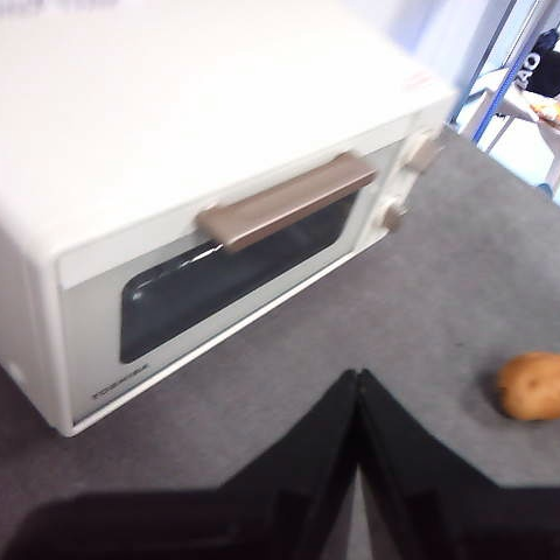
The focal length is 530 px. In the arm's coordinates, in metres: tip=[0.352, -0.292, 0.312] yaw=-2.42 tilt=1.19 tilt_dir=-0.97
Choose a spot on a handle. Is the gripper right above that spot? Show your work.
Handle: pixel (239, 224)
Going straight down, the gripper lands: below the picture
Gap right in the picture ~ -0.042 m
Gap up in the picture ~ 0.164 m
Picture right, in the arm's axes = (cos(yaw), sin(yaw)) = (cos(-2.42), sin(-2.42)) = (-0.751, -0.661)
Picture up, in the arm's axes = (-sin(yaw), cos(yaw)) = (0.661, -0.751)
Move = gap right * picture right + gap up * picture up = -0.042 * (-0.751, -0.661) + 0.164 * (0.661, -0.751) = (0.140, -0.095) m
Goal = tip + move = (0.352, -0.292) + (0.140, -0.095) = (0.492, -0.387) m
Length of the move = sqrt(0.140**2 + (-0.095)**2) = 0.169 m
Lined up (within 0.02 m)? 0.169 >= 0.02, so no
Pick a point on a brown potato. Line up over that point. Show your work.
Brown potato: pixel (543, 385)
Going straight down, the gripper lands: below the picture
Gap right in the picture ~ 0.241 m
Gap up in the picture ~ 0.214 m
Picture right, in the arm's axes = (cos(yaw), sin(yaw)) = (cos(-2.42), sin(-2.42)) = (-0.751, -0.661)
Picture up, in the arm's axes = (-sin(yaw), cos(yaw)) = (0.661, -0.751)
Move = gap right * picture right + gap up * picture up = 0.241 * (-0.751, -0.661) + 0.214 * (0.661, -0.751) = (-0.040, -0.320) m
Goal = tip + move = (0.352, -0.292) + (-0.040, -0.320) = (0.312, -0.612) m
Length of the move = sqrt((-0.040)**2 + (-0.320)**2) = 0.322 m
Lined up to begin with (within 0.02 m)? 0.322 >= 0.02, so no
